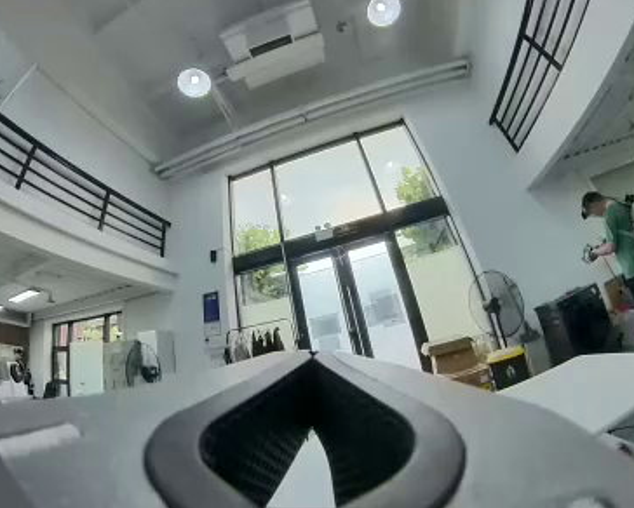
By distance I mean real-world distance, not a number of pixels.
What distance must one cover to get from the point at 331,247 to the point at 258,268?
119.9 centimetres

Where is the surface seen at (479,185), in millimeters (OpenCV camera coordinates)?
(2271, -915, 3236)

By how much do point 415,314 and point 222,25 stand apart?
513.4 cm

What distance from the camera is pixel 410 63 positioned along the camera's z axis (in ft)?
13.007

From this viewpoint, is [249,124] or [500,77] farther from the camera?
[249,124]

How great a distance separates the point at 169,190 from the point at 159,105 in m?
1.691

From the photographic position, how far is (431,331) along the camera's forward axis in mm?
3200

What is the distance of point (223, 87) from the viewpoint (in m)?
4.089

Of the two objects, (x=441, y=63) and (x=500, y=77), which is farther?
(x=441, y=63)

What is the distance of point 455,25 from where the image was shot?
3.036m

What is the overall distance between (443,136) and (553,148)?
66.09 inches

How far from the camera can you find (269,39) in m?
2.668

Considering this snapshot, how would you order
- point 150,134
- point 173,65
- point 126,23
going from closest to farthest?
point 126,23
point 173,65
point 150,134

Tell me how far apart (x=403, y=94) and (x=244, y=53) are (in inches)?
105.42

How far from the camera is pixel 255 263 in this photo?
407.8 centimetres

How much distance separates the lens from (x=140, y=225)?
12.810 ft

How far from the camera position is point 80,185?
2.849m

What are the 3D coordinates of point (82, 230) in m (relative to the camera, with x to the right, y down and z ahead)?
(-2.946, -0.222, 2.663)

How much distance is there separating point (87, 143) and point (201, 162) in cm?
193.8

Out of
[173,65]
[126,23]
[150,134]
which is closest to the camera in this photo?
[126,23]

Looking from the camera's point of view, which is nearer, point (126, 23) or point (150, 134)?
point (126, 23)

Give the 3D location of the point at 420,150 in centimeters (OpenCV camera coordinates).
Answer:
(161.1, -157.7, 370.8)

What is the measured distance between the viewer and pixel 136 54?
3.091 meters
